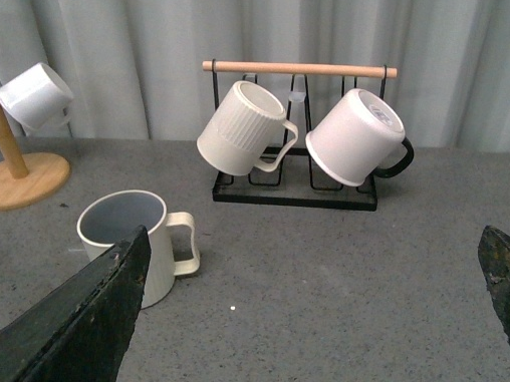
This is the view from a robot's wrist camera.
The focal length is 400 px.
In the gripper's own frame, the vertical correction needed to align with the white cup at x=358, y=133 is 0.145 m down.
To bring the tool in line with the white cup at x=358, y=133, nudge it right.
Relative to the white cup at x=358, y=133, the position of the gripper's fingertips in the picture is lower.
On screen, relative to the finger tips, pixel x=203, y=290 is lower.
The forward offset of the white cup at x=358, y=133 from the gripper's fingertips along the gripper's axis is 0.324 m.
